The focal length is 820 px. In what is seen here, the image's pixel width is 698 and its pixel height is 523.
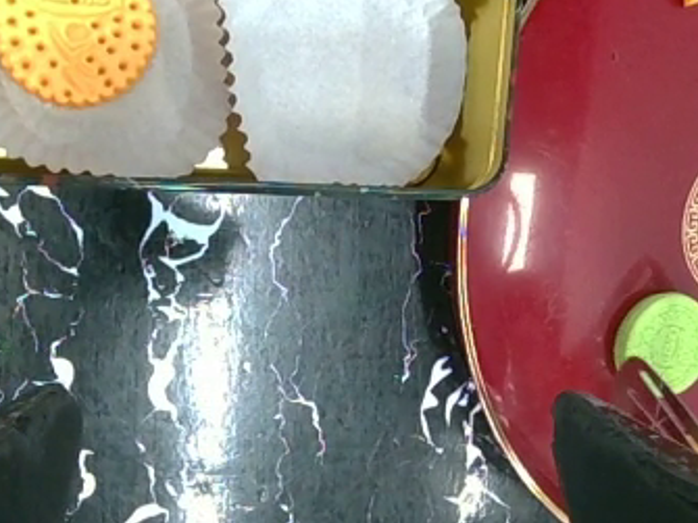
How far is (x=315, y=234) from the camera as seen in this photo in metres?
0.294

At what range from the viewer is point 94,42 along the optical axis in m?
0.243

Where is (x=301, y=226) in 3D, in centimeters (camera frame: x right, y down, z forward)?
(-1.7, -1.2, 29.2)

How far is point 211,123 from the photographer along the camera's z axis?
252mm

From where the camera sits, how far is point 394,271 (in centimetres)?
30.6

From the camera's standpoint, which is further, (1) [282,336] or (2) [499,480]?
(2) [499,480]

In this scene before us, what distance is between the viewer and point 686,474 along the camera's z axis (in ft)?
0.333

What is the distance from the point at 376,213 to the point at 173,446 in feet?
0.367

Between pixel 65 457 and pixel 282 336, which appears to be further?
pixel 282 336

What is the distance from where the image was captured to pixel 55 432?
0.434 ft

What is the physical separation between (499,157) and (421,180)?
1.60 inches

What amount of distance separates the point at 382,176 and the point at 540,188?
71 millimetres

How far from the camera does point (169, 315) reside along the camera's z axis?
11.03 inches

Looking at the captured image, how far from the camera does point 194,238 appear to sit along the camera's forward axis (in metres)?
0.280

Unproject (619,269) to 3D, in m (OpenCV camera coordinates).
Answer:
(0.111, 0.004, 0.335)

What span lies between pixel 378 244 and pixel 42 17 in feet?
0.446

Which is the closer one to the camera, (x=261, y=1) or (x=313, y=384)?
(x=261, y=1)

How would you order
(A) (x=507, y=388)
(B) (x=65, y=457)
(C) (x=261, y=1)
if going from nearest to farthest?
(B) (x=65, y=457) → (C) (x=261, y=1) → (A) (x=507, y=388)

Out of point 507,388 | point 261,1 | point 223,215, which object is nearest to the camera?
point 261,1

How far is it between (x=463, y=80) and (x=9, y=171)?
14.9 cm

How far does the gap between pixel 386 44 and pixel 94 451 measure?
0.569 feet

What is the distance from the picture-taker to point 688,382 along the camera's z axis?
1.137 ft

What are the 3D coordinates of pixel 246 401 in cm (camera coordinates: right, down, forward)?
(-3.7, 5.1, 29.4)
